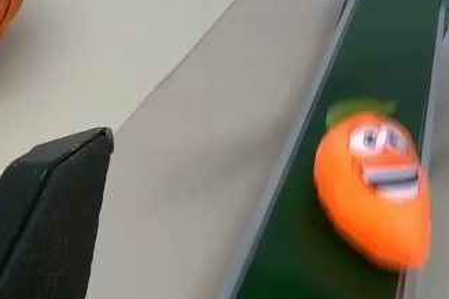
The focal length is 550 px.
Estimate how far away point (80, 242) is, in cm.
8.4
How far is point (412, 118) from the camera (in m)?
0.38
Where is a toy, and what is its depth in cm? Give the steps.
Pixel: (372, 195)
Endpoints: (318, 195), (427, 184)
Apparent size = √((427 - 318)² + (195 - 184)²) = 110 px
Real size ≈ 5.7 cm
Distance from the camera = focal length · real size / apparent size = 550 · 5.7 / 110 = 28.5 cm
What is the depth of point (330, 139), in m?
0.30
